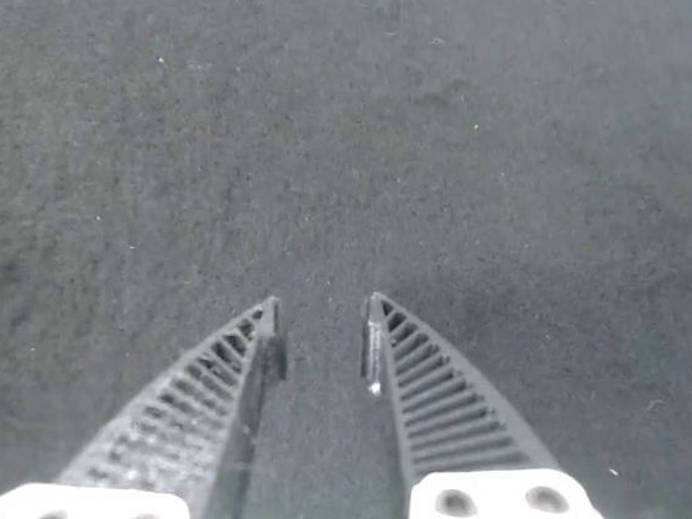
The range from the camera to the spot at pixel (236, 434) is 3.8 inches.
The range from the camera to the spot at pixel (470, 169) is 7.8 inches.
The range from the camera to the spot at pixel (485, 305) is 7.1 inches.
